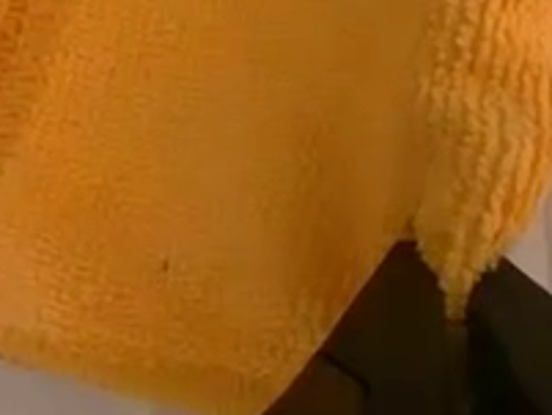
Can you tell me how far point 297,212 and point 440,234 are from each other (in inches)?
1.82

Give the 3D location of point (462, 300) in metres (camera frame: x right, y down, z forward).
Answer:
(0.019, 0.009, 0.090)

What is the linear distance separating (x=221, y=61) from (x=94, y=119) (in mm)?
23

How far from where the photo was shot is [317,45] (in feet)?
0.467

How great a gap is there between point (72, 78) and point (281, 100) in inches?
1.42

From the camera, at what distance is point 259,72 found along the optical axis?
0.486ft

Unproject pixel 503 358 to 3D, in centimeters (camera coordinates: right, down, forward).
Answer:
(2.0, 1.3, 7.9)

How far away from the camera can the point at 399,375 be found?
0.238ft

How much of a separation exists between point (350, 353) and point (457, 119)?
1.43 inches

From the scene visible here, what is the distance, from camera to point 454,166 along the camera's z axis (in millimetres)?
100

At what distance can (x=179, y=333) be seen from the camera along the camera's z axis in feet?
0.502

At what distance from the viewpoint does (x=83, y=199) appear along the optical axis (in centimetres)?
15.4

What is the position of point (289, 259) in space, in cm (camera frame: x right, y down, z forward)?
(0.3, 0.8, 14.4)

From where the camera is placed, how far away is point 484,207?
98 mm

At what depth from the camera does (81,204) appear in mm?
154

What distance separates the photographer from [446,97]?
10.3 cm
